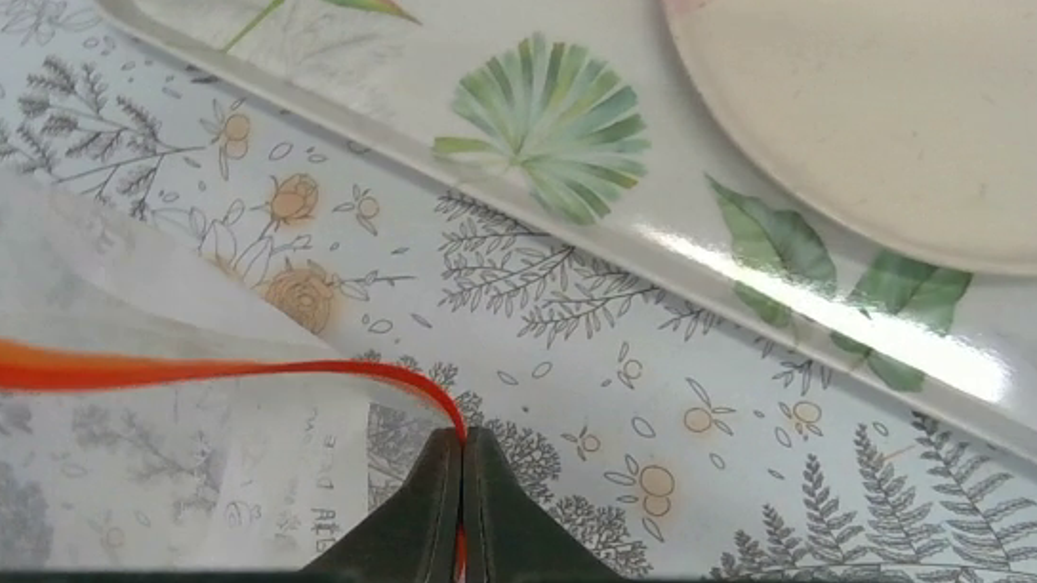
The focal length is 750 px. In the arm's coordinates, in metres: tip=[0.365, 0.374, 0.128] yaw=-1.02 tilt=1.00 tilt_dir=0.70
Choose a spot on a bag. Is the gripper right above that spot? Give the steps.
Bag: at (33, 248)
Spot straight below the gripper: (539, 443)
Offset right in the picture ~ -0.204 m
Offset up in the picture ~ 0.076 m
Picture right, in the arm's axes = (cos(yaw), sin(yaw)) = (cos(-1.02), sin(-1.02)) = (0.523, -0.852)
Picture up, in the arm's axes = (-sin(yaw), cos(yaw)) = (0.852, 0.523)
Move = offset right * picture right + offset up * picture up = -0.204 * (0.523, -0.852) + 0.076 * (0.852, 0.523) = (-0.042, 0.214) m
Target = tip + move = (0.365, 0.374) + (-0.042, 0.214) = (0.323, 0.588) m
Distance to move = sqrt((-0.042)**2 + 0.214**2) = 0.218 m
Lined up (within 0.02 m)? 0.218 >= 0.02, so no
